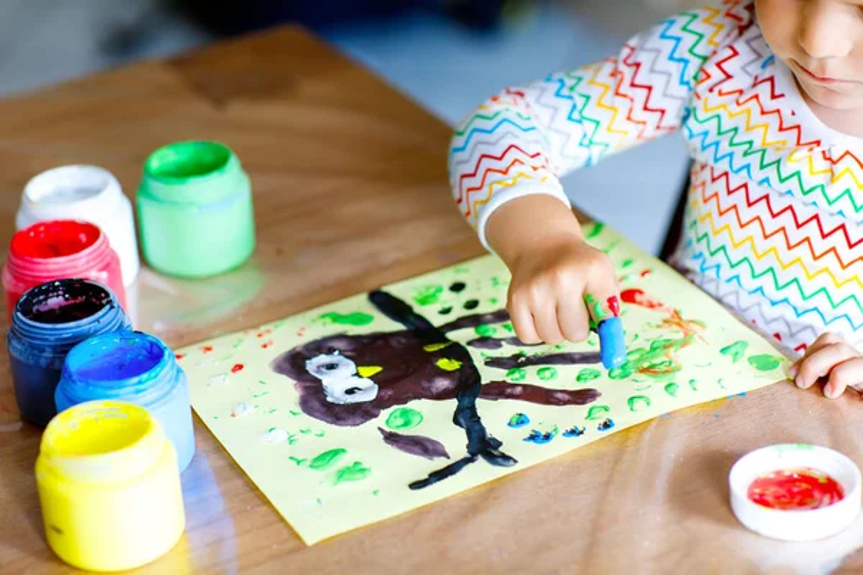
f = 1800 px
Input: What length does the blue paint at pixel (131, 381) have?
a. 6.4 cm
b. 4.5 cm
Output: a
Input: real length of the yellow paper at pixel (425, 377)?
a. 18.6 cm
b. 7.9 cm
c. 12.1 cm
d. 28.6 cm
Output: d
Input: To pick up the paint jar at pixel (108, 488), how wide is it across?
a. 9.5 cm
b. 21.6 cm
c. 6.3 cm
d. 14.3 cm
Output: c
